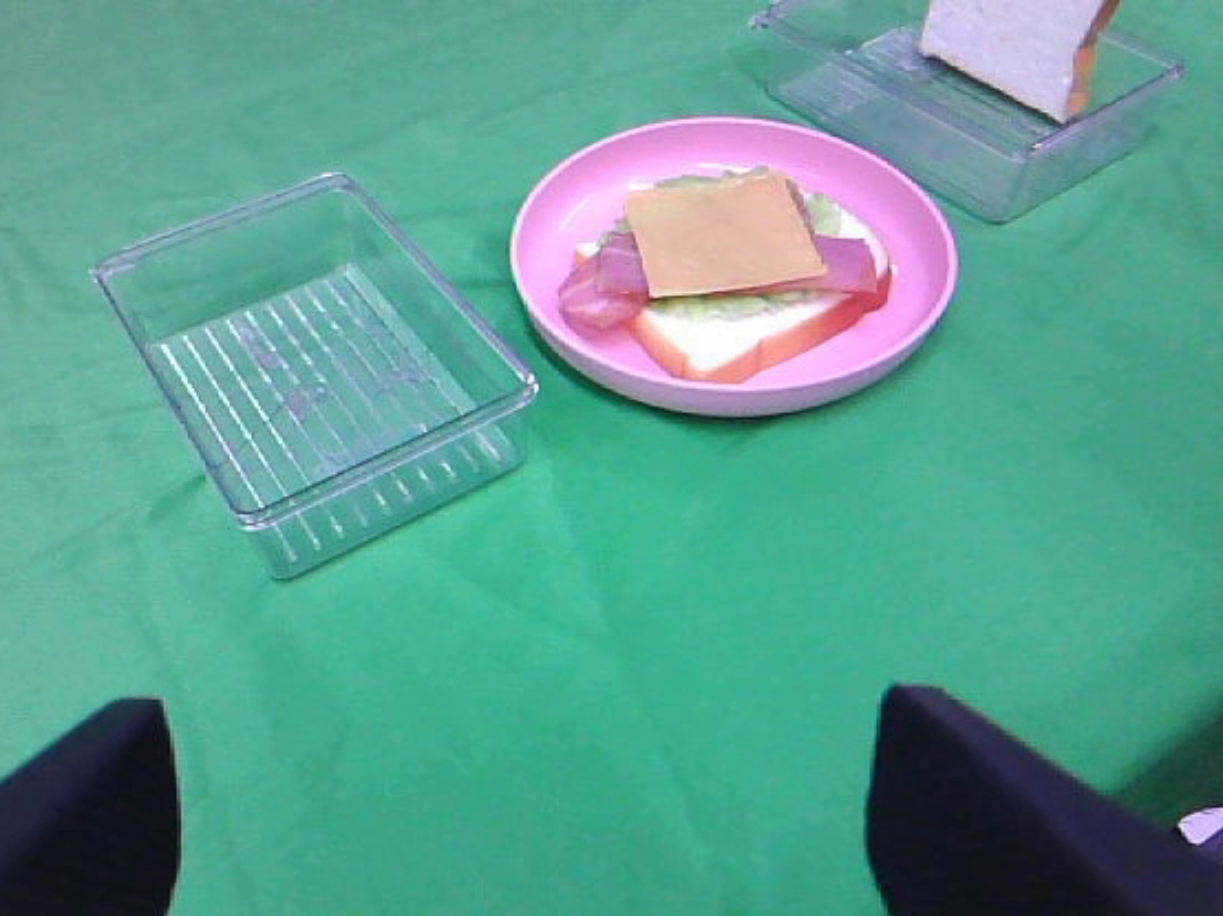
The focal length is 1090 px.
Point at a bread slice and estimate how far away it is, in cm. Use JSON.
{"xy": [1032, 49], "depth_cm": 62.0}
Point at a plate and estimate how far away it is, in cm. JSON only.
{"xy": [575, 199], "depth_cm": 57.6}
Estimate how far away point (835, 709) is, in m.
0.396
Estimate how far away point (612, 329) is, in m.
0.525
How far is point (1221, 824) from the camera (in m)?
0.468
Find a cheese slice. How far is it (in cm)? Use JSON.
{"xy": [731, 232], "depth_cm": 52.4}
